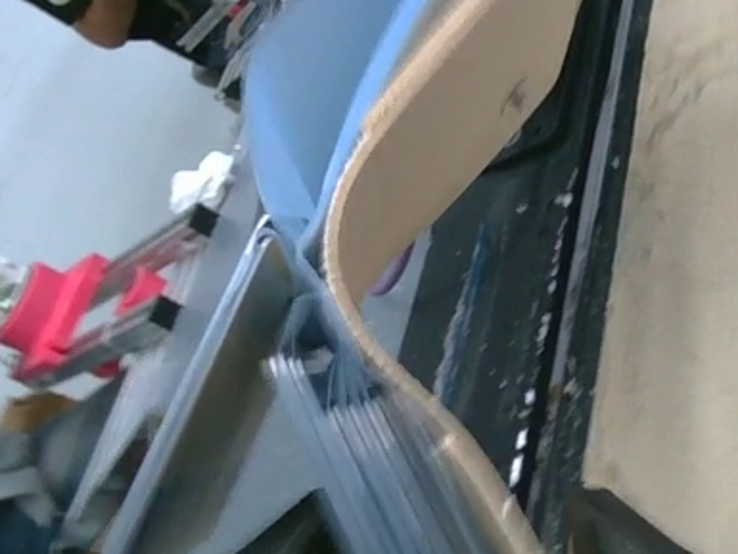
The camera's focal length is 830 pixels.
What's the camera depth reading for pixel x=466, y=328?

43.5 cm.

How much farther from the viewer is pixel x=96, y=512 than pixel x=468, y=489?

62.0 cm.

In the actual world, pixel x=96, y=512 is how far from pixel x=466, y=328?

43.5 cm.

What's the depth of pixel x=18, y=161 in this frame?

304.7 cm.

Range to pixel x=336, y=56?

12.2 cm.

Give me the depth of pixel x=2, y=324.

108.4 cm.

